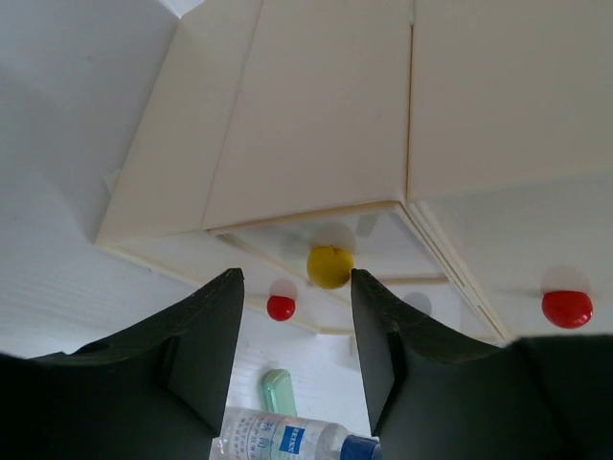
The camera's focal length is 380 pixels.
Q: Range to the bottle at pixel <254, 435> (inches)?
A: 8.9 in
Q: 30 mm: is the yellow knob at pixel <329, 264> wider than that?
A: no
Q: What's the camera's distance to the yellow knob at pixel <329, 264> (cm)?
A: 14.7 cm
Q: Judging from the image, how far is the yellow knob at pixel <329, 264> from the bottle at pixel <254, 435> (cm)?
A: 14.2 cm
